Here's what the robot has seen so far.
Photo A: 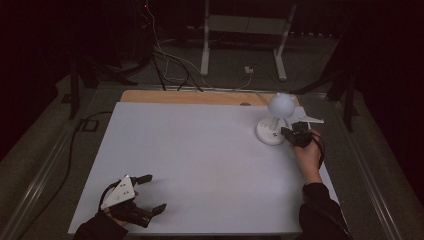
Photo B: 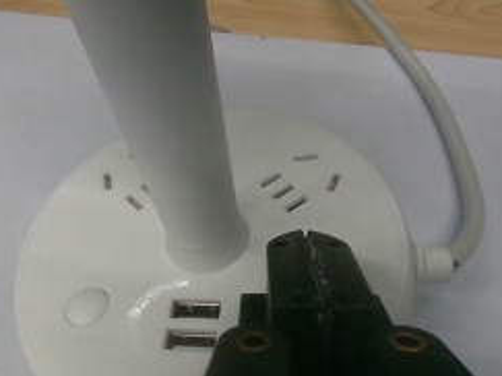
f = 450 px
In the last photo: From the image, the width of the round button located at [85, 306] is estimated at 0.5 inches.
